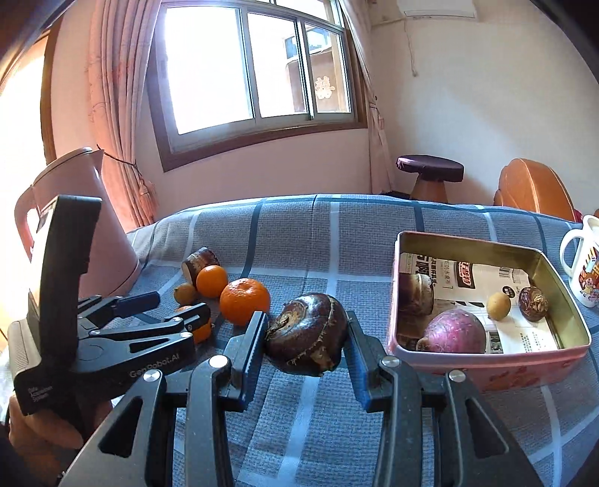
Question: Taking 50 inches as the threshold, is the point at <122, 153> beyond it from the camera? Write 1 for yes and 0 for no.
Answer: 0

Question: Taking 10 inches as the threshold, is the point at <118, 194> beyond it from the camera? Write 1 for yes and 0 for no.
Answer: 1

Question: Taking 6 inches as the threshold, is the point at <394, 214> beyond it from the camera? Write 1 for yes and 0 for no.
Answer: 1

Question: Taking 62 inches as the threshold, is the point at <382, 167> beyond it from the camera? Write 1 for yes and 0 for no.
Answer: 1

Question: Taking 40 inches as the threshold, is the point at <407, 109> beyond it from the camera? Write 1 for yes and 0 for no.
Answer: 1

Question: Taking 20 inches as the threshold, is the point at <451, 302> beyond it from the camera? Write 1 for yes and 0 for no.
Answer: 0

